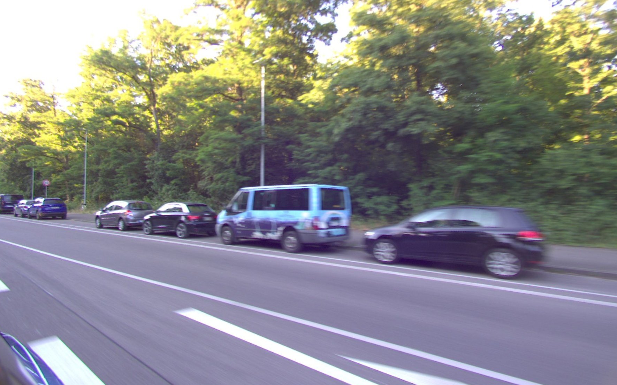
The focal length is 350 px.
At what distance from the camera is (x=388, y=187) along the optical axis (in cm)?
1906

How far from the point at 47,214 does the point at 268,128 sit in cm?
1814

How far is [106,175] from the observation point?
36890 mm

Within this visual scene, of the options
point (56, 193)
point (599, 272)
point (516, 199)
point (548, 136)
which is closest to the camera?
point (599, 272)

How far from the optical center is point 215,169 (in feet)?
77.3

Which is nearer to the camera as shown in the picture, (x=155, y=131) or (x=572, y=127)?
(x=572, y=127)

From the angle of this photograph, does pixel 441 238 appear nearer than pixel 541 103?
Yes

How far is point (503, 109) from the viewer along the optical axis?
12.3 metres

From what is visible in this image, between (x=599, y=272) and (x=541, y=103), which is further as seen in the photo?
(x=541, y=103)

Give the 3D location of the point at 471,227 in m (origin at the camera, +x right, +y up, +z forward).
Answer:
(3.50, -0.74, 7.45)

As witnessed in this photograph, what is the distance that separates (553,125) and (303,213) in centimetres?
1245

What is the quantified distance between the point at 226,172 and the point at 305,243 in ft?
41.7

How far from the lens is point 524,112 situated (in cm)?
1476

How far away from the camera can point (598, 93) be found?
1276cm

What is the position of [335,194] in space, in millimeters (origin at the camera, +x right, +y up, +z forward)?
(833, -55, 10791)

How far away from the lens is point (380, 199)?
16325mm

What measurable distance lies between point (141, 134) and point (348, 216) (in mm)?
26955

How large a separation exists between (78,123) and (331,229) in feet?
121

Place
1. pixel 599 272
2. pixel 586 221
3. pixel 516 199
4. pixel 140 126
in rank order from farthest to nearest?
pixel 140 126 → pixel 516 199 → pixel 586 221 → pixel 599 272

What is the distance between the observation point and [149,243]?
12.5m

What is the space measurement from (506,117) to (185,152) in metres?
22.7

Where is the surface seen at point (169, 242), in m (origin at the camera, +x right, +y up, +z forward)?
(-5.07, -1.80, 12.75)

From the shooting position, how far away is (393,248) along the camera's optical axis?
8.40 m
